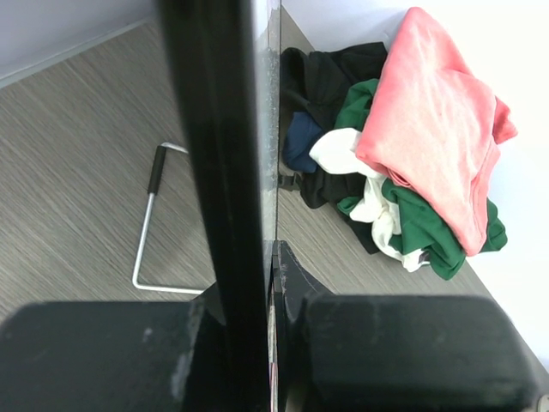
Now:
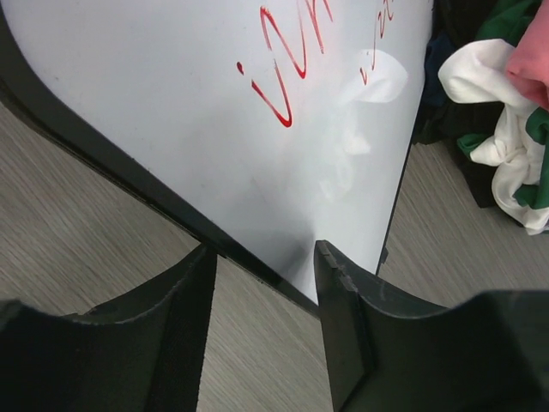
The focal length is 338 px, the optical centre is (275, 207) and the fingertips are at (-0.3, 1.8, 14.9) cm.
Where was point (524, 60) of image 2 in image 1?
[366, 147]
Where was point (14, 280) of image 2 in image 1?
out of view
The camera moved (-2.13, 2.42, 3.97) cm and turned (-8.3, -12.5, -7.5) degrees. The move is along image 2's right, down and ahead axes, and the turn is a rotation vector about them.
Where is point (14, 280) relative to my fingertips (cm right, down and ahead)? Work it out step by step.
Same point in image 1: out of view, so can't triangulate
Depth ≈ 23.7 cm
Right of the camera ≈ -18.6 cm
Down from the camera ≈ 5.2 cm
Offset = (right, down, depth) − fingertips = (-18.6, 5.2, 23.7) − (-0.3, 1.8, 14.9) = (-18.3, 3.4, 8.8) cm
Between the fingers? no
